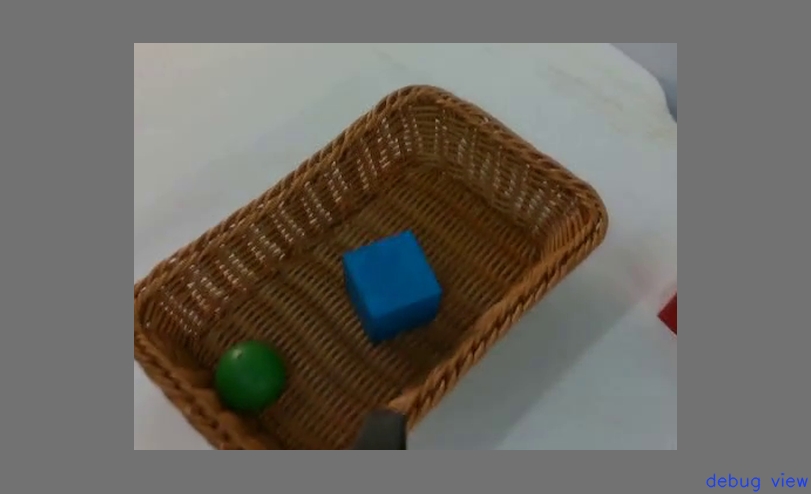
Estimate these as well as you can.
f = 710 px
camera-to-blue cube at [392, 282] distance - 18.9 inches
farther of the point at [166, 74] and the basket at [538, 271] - the point at [166, 74]
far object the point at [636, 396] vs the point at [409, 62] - the point at [409, 62]
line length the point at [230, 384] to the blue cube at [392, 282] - 4.9 inches
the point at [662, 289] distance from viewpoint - 21.9 inches
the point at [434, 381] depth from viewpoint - 16.9 inches
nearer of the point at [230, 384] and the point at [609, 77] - the point at [230, 384]
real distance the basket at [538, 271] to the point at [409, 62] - 11.2 inches
